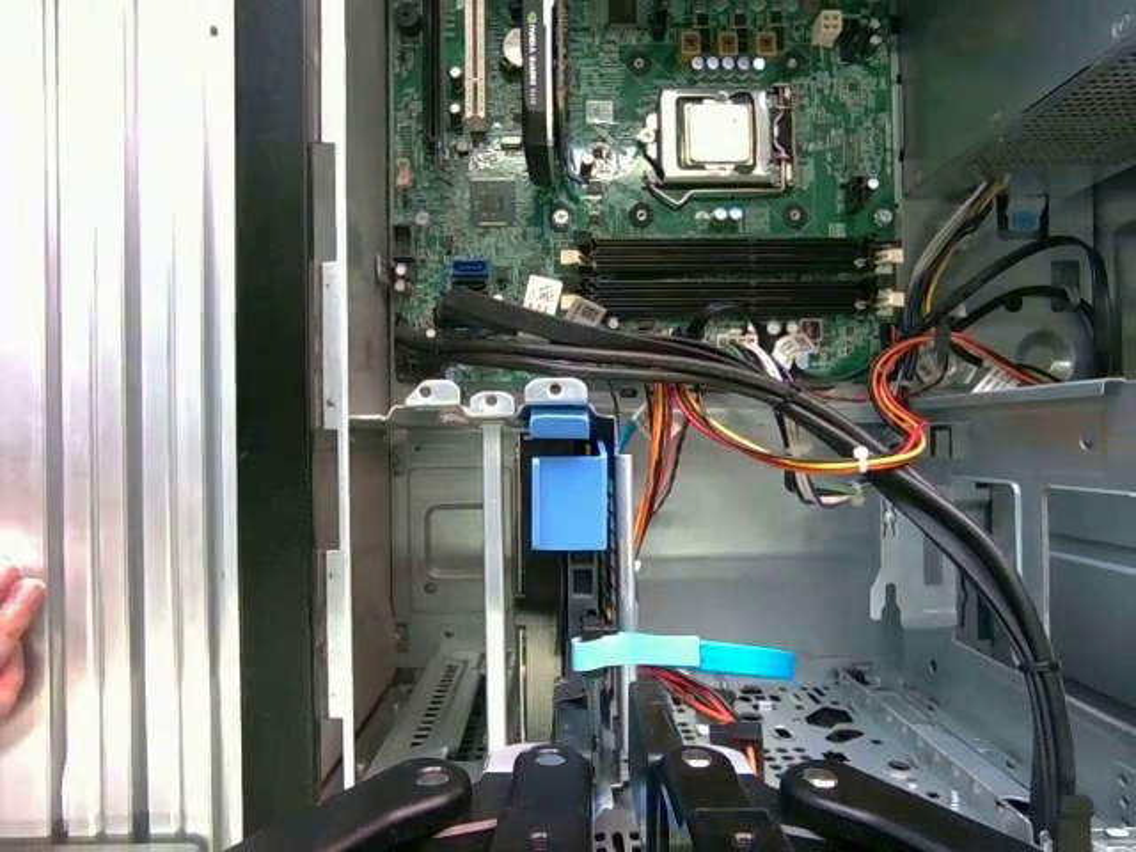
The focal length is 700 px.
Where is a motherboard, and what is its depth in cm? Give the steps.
Pixel: (632, 164)
Opposite edges: (393, 186), (893, 186)
Span in the image = 893 - 393 = 500 px
Physical span ≈ 24.5 cm
Distance = focal length * physical span / span in the image = 700 * 24.5 / 500 = 34.3 cm
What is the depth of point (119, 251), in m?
0.348
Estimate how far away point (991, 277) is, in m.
0.324
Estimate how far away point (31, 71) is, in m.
0.348
